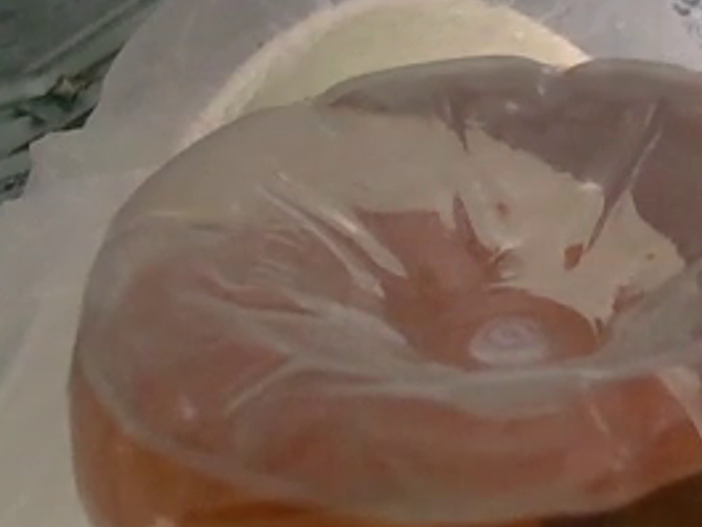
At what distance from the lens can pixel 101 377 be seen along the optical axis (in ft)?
0.21

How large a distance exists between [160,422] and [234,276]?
1.5cm

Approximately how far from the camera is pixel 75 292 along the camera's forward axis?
15.7 centimetres

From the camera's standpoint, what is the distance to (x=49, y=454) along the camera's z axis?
0.15m

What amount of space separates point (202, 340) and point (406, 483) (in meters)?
0.02

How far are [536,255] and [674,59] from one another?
0.23m

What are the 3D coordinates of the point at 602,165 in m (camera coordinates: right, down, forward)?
(0.020, -0.008, 0.081)

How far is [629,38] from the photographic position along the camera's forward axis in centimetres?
28.2

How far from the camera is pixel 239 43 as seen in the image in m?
0.19

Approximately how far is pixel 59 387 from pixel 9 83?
415 millimetres

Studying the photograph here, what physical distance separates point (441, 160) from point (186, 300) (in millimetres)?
27

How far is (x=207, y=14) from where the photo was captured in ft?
0.68

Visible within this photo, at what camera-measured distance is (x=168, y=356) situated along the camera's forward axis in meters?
0.06

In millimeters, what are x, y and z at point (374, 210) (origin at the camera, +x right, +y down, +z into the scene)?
(2, -4, 81)

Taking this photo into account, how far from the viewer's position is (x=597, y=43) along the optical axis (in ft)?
0.91

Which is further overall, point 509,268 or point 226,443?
point 509,268

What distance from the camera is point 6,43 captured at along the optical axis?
1.590ft

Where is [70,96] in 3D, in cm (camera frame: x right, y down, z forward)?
(-13.9, -8.4, 55.4)
